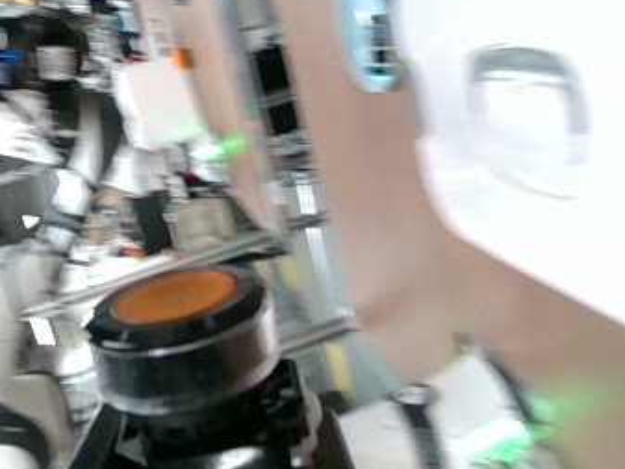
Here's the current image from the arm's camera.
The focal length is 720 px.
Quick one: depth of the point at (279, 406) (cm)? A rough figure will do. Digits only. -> 14
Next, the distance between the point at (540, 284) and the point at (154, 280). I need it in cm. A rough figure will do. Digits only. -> 72
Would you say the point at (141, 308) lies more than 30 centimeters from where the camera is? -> no
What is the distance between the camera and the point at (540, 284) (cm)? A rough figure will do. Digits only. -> 82
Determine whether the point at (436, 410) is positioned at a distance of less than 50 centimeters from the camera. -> no
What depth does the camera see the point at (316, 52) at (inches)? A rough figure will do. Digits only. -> 51
